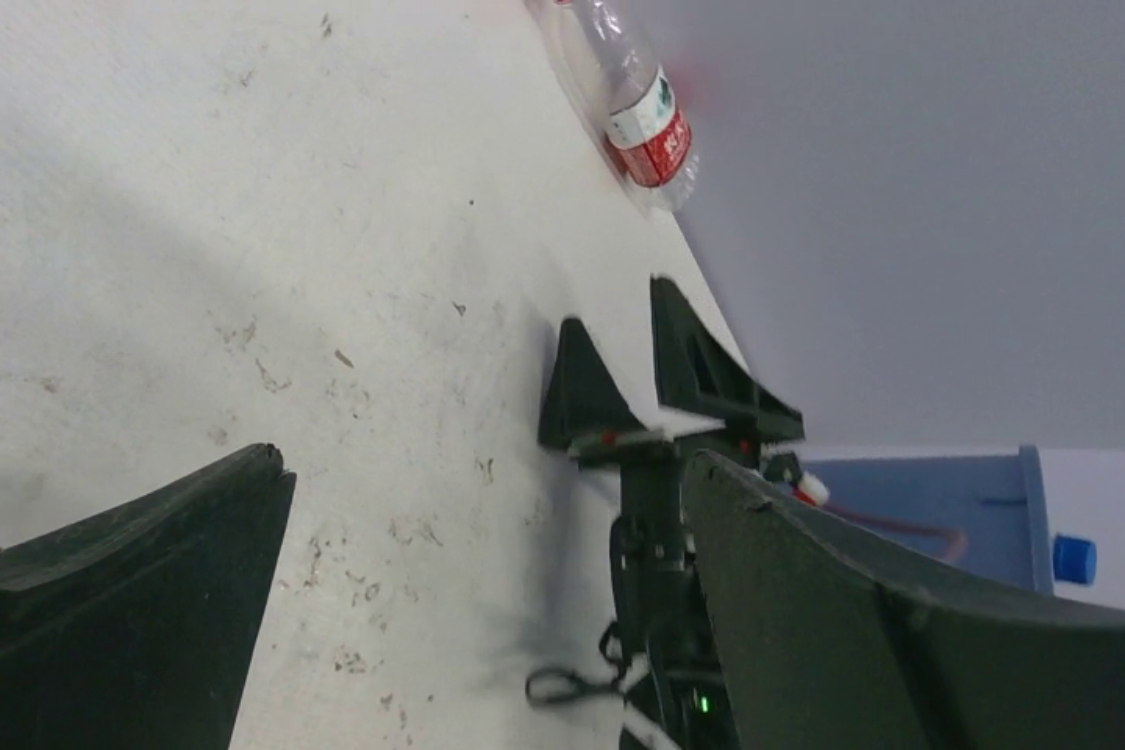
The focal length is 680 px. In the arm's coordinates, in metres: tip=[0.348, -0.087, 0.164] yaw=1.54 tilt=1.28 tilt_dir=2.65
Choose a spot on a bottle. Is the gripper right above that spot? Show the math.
Bottle: pixel (649, 133)
Where the gripper would land: (130, 462)
Gap right in the image ≈ 0.335 m
Gap up in the image ≈ 0.257 m
Image right, in the arm's axes = (cos(yaw), sin(yaw)) = (cos(1.54), sin(1.54)) = (0.031, 1.000)
Image up, in the arm's axes = (-sin(yaw), cos(yaw)) = (-1.000, 0.031)
Move = gap right · image right + gap up · image up = 0.335 · (0.031, 1.000) + 0.257 · (-1.000, 0.031) = (-0.247, 0.343) m
Target = tip + move = (0.348, -0.087) + (-0.247, 0.343) = (0.101, 0.256) m
Distance to move = √((-0.247)² + 0.343²) = 0.423 m
Lined up (within 0.02 m)? 0.423 ≥ 0.02, so no
